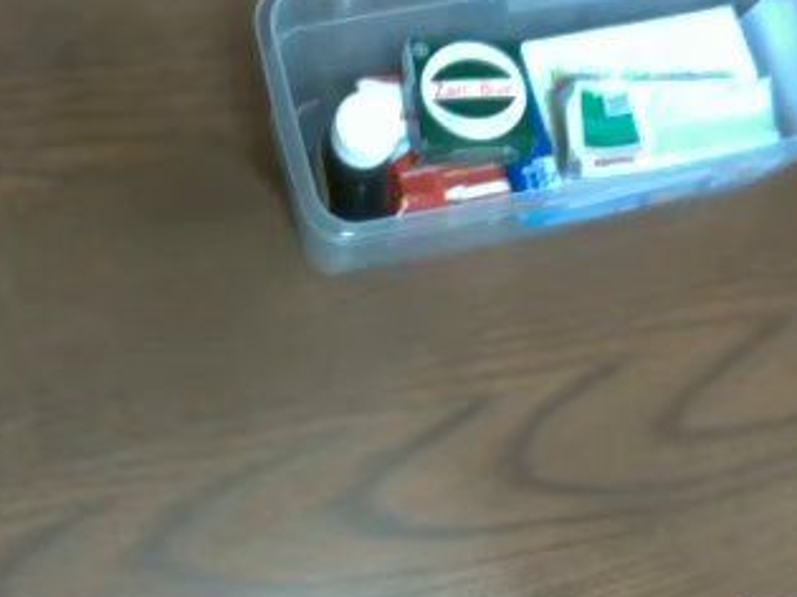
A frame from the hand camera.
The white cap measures 1.2 in across.
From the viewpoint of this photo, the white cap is 14.4 in away.
